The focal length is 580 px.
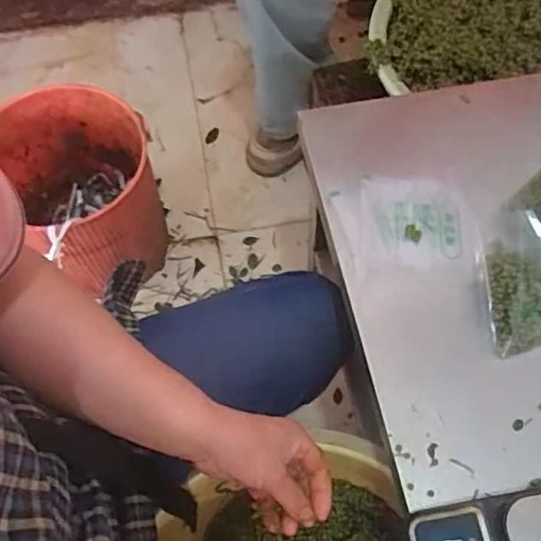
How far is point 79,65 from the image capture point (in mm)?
1400

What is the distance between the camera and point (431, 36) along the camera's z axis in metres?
0.805

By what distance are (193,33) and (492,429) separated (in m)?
1.201

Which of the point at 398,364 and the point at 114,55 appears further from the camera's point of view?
the point at 114,55

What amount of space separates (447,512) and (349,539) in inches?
8.11

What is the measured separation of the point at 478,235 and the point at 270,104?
51.1 centimetres

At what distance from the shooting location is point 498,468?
484 mm

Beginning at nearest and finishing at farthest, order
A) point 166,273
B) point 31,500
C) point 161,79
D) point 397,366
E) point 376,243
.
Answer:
point 31,500 < point 397,366 < point 376,243 < point 166,273 < point 161,79

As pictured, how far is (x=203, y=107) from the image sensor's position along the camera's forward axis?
4.266 ft

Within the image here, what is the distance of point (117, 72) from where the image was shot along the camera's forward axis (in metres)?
1.383

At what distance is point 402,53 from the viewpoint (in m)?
0.816

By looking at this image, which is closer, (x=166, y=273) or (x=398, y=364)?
(x=398, y=364)

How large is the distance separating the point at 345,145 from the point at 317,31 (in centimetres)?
40.2

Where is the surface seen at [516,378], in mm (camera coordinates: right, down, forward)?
(228, 101, 524)

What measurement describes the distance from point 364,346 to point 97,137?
2.403 ft

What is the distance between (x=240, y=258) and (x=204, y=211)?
0.131 metres

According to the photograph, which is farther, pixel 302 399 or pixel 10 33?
pixel 10 33

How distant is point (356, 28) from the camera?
1392 mm

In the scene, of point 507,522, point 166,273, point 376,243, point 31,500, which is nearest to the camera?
point 31,500

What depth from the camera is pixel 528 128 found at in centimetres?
66.2

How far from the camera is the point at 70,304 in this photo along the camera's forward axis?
1.372 ft

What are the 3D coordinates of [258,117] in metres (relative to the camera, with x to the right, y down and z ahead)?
(-0.024, -0.320, 1.287)

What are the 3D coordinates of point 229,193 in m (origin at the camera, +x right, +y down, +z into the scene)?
(-0.081, -0.154, 1.225)
